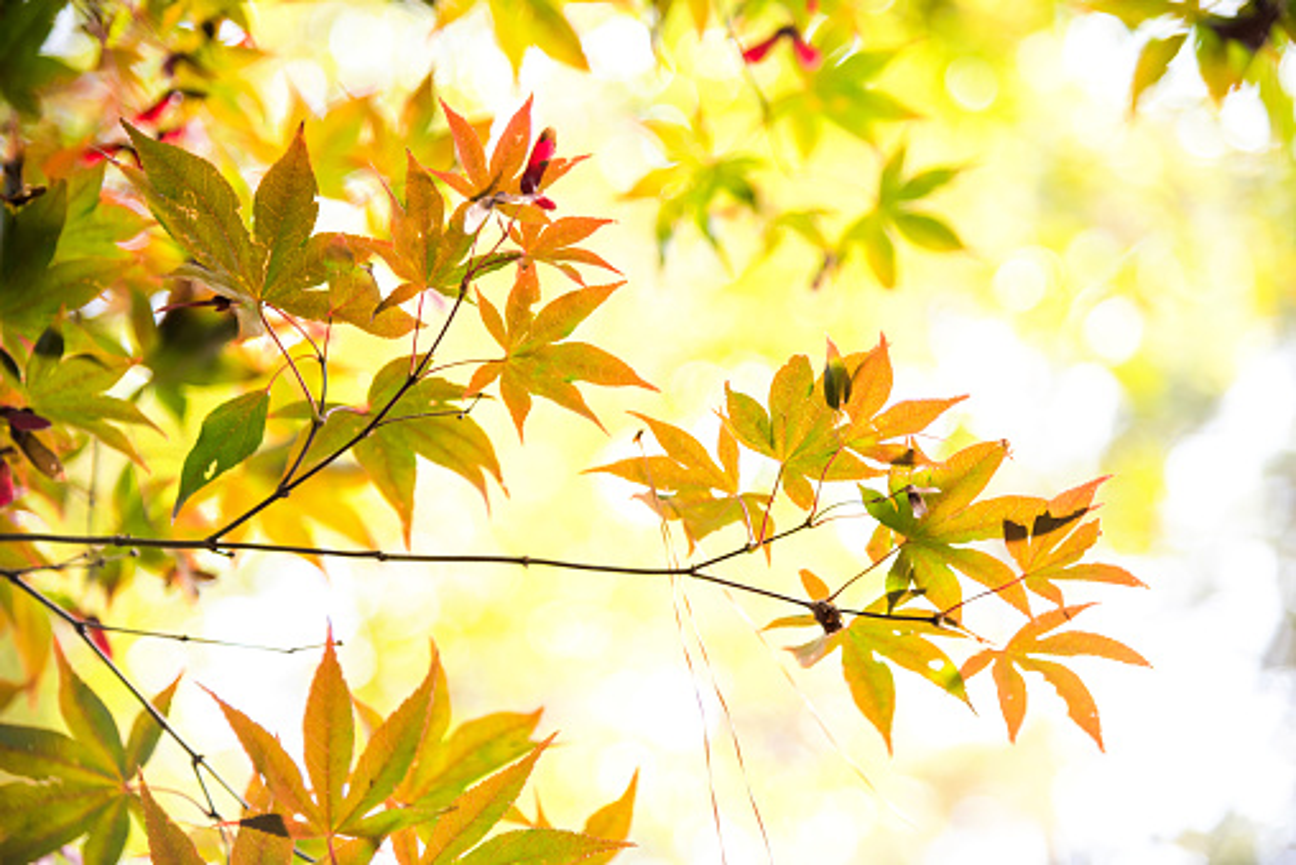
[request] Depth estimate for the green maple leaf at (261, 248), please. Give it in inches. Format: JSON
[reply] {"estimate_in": 10.1}
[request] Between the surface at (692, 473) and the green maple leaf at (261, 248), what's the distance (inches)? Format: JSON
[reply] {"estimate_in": 4.7}
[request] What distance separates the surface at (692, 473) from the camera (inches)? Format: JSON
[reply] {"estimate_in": 11.9}
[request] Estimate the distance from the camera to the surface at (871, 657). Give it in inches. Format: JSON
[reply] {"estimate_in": 11.6}
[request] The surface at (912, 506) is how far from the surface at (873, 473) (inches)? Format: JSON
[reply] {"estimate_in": 0.6}
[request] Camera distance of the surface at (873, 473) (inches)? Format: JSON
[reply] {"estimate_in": 11.1}
